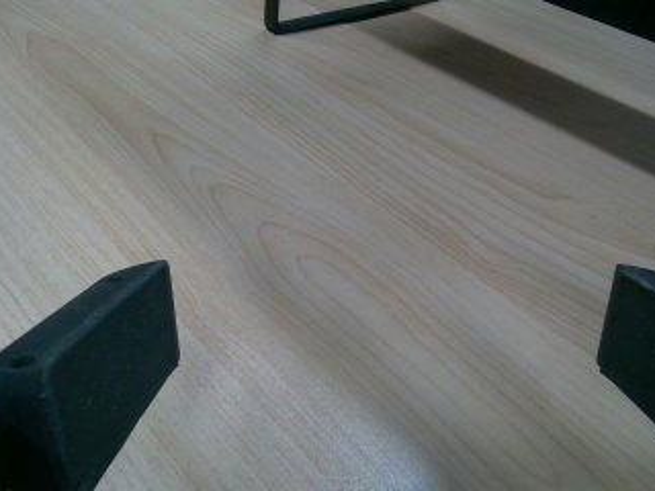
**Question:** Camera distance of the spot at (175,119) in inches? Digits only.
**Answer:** 11.1

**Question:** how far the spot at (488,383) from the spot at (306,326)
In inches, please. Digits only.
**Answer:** 3.0

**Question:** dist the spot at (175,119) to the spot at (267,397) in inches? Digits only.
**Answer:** 7.6

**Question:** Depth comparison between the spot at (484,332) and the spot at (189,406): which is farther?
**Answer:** spot at (484,332)

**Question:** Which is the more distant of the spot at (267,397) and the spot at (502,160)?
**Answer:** spot at (502,160)

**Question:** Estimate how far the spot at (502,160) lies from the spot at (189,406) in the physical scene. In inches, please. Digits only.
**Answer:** 9.2

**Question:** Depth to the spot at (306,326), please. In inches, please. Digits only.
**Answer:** 7.2

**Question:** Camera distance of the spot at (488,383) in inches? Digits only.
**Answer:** 6.7

